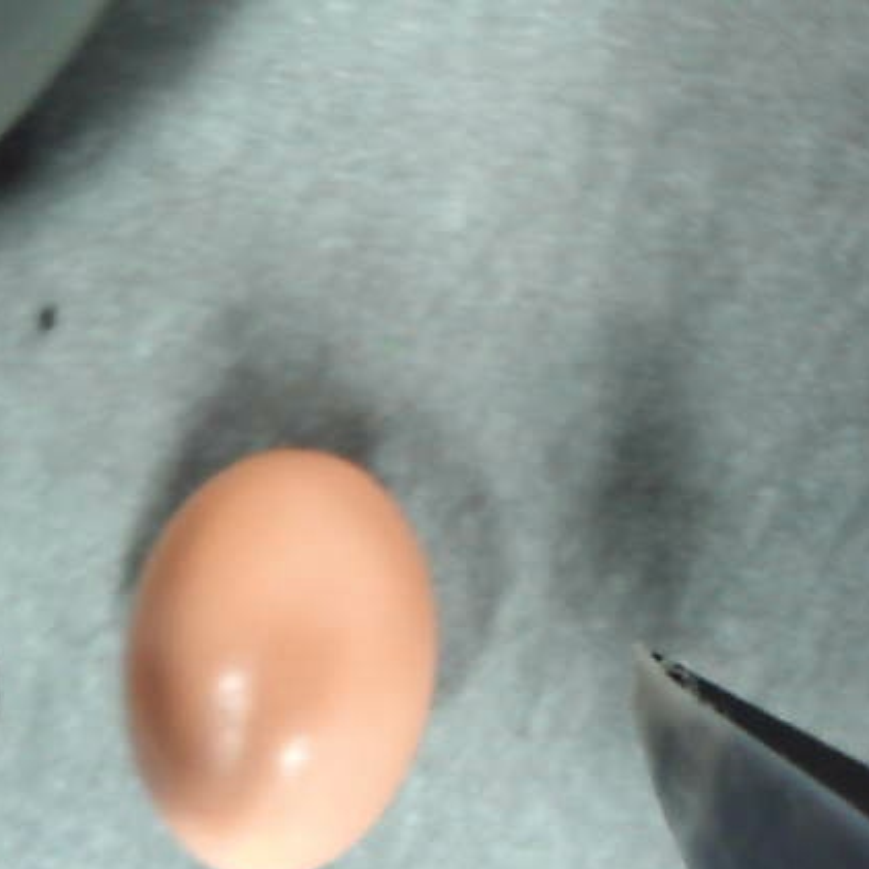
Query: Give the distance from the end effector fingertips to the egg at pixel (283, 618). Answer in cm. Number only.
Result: 2.1
